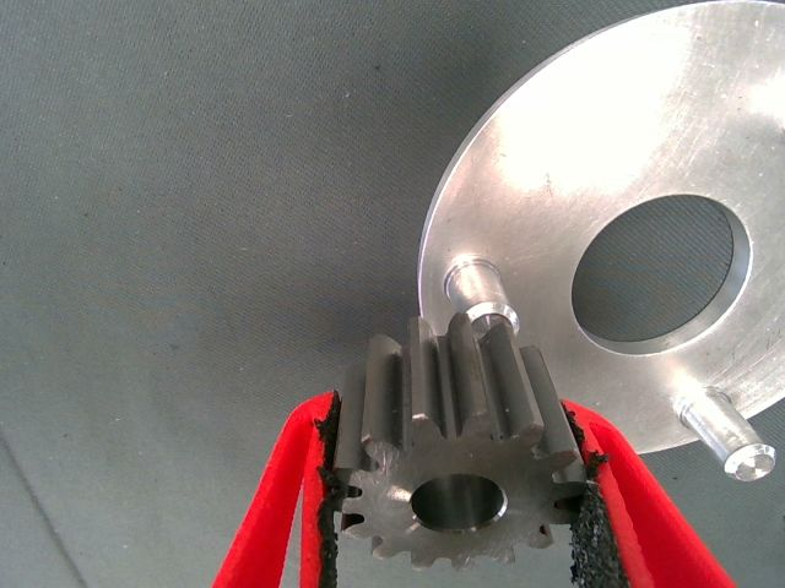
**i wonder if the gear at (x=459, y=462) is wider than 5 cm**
nope

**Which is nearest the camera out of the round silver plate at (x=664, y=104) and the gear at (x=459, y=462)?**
Pretty sure it's the gear.

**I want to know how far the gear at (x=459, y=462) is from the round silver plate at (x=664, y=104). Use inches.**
My estimate is 4.0 in.

